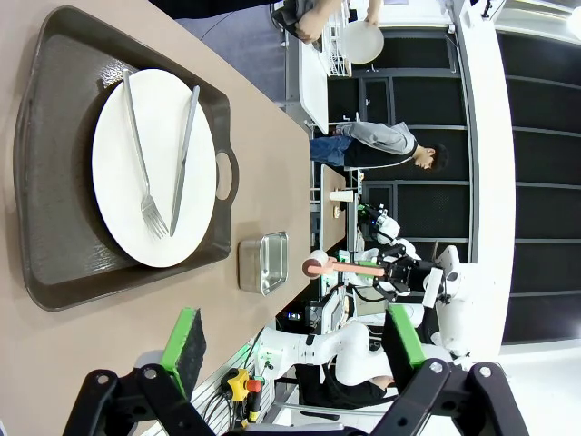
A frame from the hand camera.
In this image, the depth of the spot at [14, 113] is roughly twenty-one centimetres.
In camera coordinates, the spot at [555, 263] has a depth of three hundred sixty-two centimetres.
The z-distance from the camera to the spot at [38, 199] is twenty-four centimetres.
